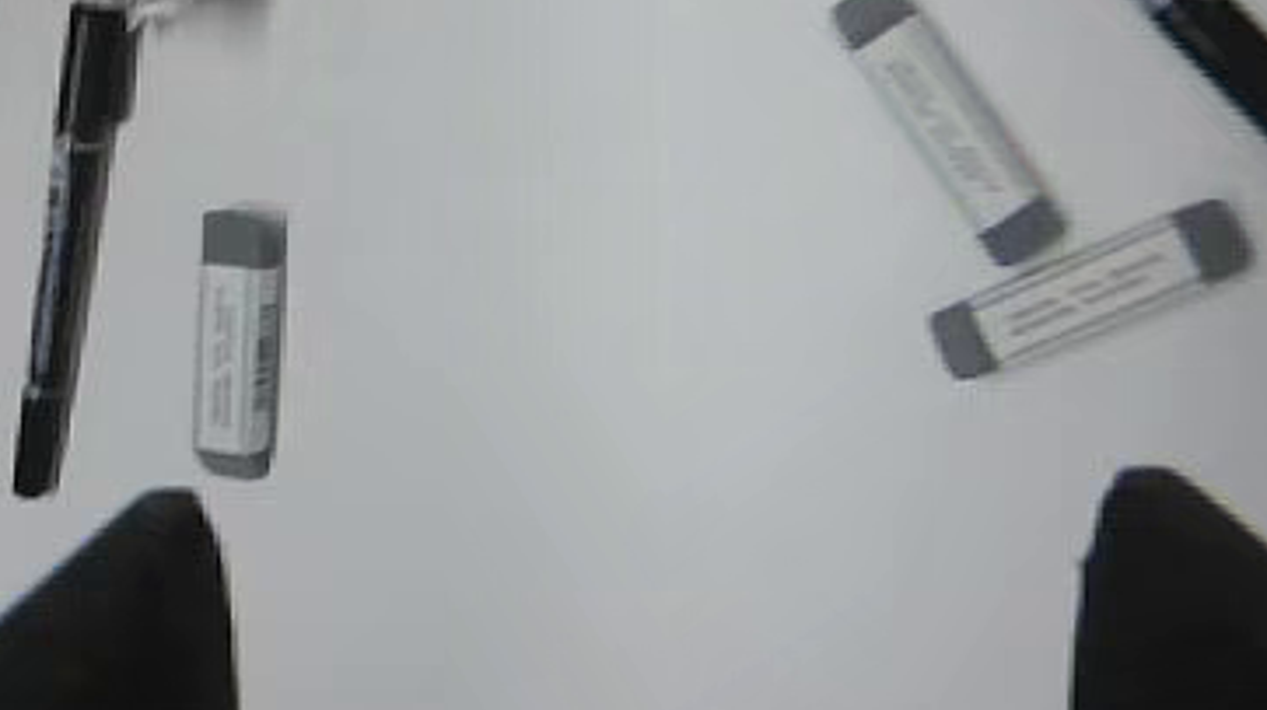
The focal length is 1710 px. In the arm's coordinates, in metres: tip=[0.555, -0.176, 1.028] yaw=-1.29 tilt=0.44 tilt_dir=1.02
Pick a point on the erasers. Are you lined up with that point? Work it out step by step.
Erasers: pixel (953, 117)
Where the gripper would land: (993, 252)
Error right in the image ≈ -0.009 m
Error up in the image ≈ 0.027 m
Image right, in the arm's axes = (cos(yaw), sin(yaw)) = (cos(-1.29), sin(-1.29)) = (0.277, -0.961)
Image up, in the arm's axes = (-sin(yaw), cos(yaw)) = (0.961, 0.277)
Move = error right × image right + error up × image up = -0.009 × (0.277, -0.961) + 0.027 × (0.961, 0.277) = (0.023, 0.016) m
Target = tip + move = (0.555, -0.176) + (0.023, 0.016) = (0.578, -0.160) m
Distance to move = √(0.023² + 0.016²) = 0.028 m
Lined up (within 0.02 m)? 0.028 ≥ 0.02, so no
